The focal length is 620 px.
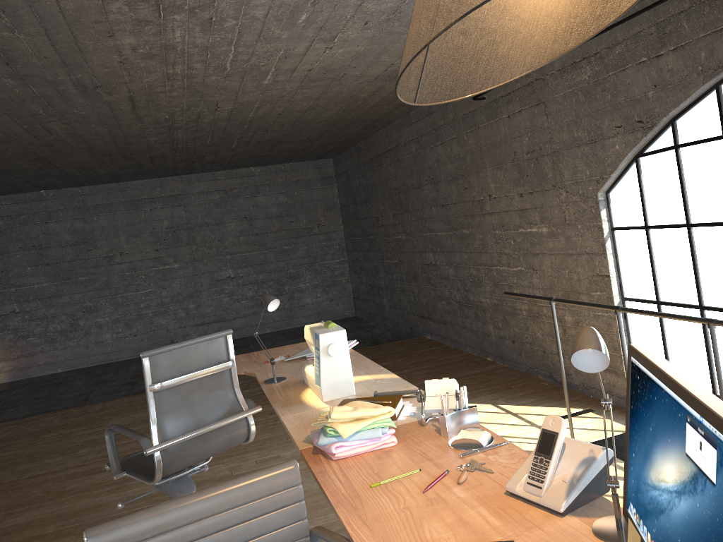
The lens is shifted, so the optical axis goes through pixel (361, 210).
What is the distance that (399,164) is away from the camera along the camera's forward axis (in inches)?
285

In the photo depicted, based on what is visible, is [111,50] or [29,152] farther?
[29,152]

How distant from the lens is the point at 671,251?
1996cm

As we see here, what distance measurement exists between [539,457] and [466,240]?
4438 millimetres

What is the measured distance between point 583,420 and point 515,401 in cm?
62

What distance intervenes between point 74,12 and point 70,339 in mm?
7347

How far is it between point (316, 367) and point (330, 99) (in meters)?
3.36

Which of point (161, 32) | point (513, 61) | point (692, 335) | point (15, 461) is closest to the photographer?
point (513, 61)

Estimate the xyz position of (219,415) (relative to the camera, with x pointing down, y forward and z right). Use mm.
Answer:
(910, 2768, -632)

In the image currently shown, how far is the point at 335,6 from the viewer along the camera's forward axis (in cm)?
317

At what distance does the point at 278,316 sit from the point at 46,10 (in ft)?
24.6

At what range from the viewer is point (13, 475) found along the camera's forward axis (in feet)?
14.4

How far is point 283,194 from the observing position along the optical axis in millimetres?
9903

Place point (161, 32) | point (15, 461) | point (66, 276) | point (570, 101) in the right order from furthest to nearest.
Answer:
point (66, 276) > point (15, 461) > point (570, 101) > point (161, 32)

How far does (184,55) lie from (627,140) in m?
2.61

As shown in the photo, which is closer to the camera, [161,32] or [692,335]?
[161,32]

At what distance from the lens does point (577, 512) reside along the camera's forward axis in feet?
4.34

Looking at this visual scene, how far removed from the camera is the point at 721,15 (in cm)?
291

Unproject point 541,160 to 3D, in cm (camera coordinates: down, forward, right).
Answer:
(-36, 448, 129)

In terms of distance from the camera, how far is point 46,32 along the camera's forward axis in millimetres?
2944

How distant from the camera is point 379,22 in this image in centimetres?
352

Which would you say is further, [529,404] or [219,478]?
[529,404]

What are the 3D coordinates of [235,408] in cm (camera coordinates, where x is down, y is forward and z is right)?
(90, 283, -57)
